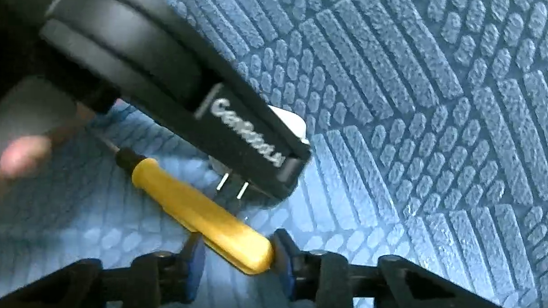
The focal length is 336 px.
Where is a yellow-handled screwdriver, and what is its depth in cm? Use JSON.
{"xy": [205, 215], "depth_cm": 16.5}
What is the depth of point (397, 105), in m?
0.143
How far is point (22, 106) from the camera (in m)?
0.093
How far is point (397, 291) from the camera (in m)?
0.069
